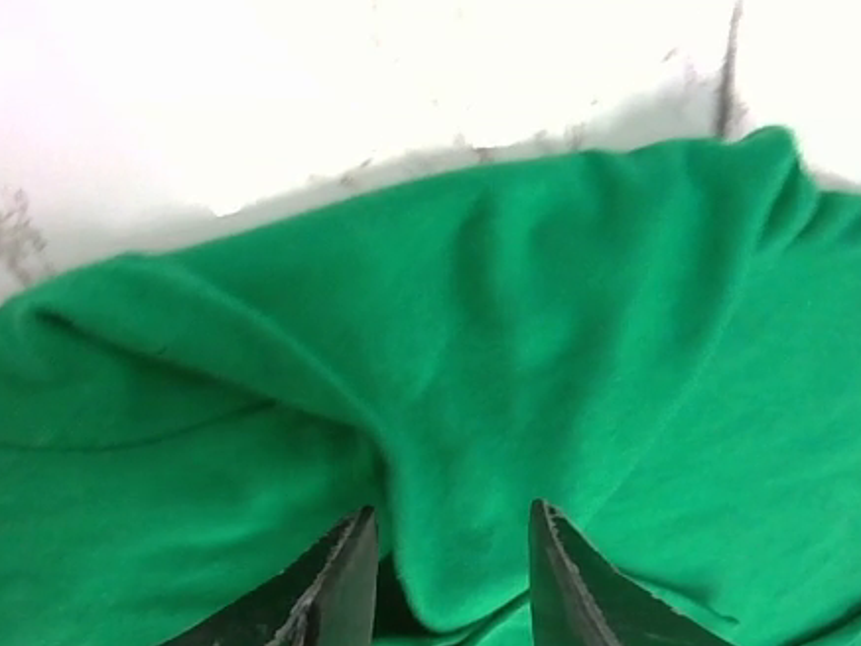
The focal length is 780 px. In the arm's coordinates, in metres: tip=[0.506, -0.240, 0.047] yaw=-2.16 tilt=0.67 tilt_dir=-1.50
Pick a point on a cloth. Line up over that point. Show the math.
Cloth: pixel (789, 392)
Where the gripper would land: (414, 486)
Gap right in the image ≈ 0.145 m
Gap up in the image ≈ -0.023 m (measured parallel to the ground, though from here the point appears above the landing spot)
Image right, in the arm's axes = (cos(yaw), sin(yaw)) = (cos(-2.16), sin(-2.16)) = (-0.556, -0.831)
Image up, in the arm's axes = (-sin(yaw), cos(yaw)) = (0.831, -0.556)
Move = gap right × image right + gap up × image up = 0.145 × (-0.556, -0.831) + (-0.023) × (0.831, -0.556) = (-0.100, -0.108) m
Goal = tip + move = (0.506, -0.240) + (-0.100, -0.108) = (0.406, -0.348) m
Length of the move = √((-0.100)² + (-0.108)²) = 0.147 m
Lined up before the move (within 0.02 m)? 0.147 ≥ 0.02, so no
